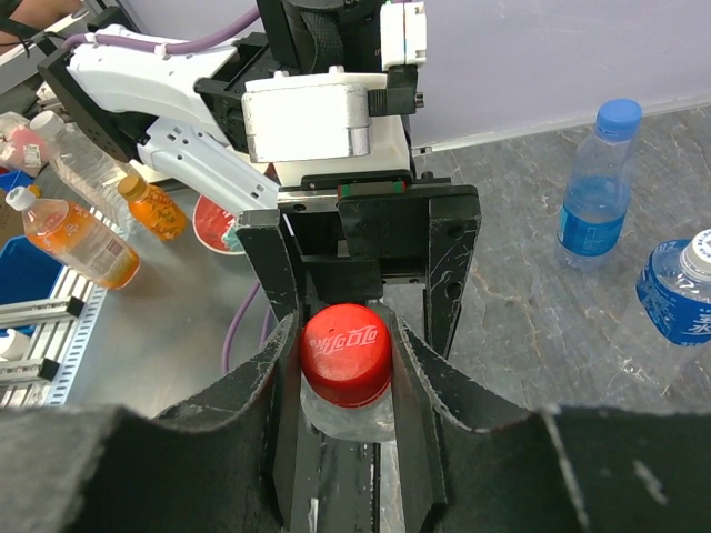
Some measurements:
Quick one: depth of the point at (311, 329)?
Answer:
about 14 centimetres
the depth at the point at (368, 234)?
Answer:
about 21 centimetres
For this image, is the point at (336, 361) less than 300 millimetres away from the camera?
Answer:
yes
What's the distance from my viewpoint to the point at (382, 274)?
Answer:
about 25 centimetres
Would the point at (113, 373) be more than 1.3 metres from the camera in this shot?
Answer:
no
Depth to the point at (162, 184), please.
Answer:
about 81 centimetres
